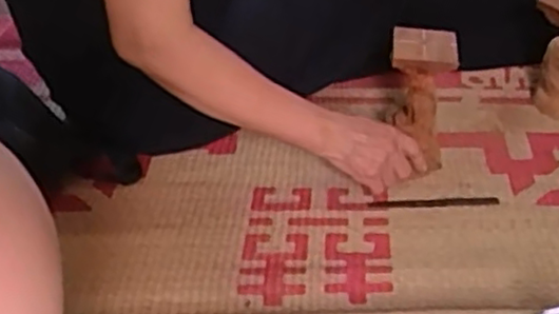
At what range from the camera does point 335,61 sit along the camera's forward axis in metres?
1.071

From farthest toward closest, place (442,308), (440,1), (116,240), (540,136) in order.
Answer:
(440,1)
(540,136)
(116,240)
(442,308)

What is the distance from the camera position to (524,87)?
3.614ft

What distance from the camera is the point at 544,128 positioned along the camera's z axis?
1.064m

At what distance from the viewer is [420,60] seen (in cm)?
84.4

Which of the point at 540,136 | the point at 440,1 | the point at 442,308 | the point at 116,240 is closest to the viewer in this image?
the point at 442,308

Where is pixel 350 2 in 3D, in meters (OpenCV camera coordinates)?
(0.102, -0.221, 1.037)

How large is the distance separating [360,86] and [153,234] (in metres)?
0.408

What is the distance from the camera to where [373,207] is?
2.921ft

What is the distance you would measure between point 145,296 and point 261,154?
276 millimetres

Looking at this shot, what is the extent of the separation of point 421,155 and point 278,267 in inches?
9.43

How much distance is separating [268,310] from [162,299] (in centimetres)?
11.3

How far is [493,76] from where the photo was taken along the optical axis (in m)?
1.127

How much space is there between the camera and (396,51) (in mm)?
847

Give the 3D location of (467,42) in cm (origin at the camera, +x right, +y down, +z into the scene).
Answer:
(30.0, -18.3, 113.7)

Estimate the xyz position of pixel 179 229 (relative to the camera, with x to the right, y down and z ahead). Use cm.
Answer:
(-11.6, 8.4, 86.0)

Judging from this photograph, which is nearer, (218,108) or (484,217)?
(218,108)

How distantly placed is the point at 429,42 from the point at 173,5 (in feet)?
1.047

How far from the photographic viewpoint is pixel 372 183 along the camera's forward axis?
861mm

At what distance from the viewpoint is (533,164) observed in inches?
37.00

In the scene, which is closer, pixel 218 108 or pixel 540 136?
pixel 218 108

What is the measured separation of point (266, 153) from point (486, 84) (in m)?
0.387

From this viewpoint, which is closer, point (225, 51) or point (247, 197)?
point (225, 51)
